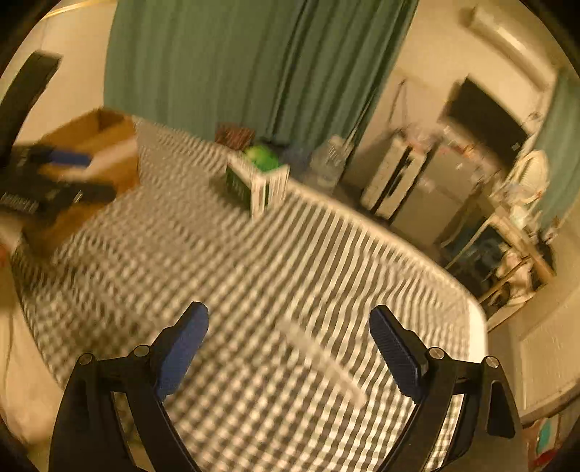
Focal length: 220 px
Give a pixel on the green box, and its distance along the optical axis in centimeters. If it isn't there, say 'N/A'.
Answer:
(259, 182), 35 cm
I'd like the distance from the camera to the surface at (330, 61). A rough figure will do.
Answer:
Maybe 141 cm.
In this image, is the surface at (182, 391) over 40 cm away from the camera? Return a boolean.
Answer:
false
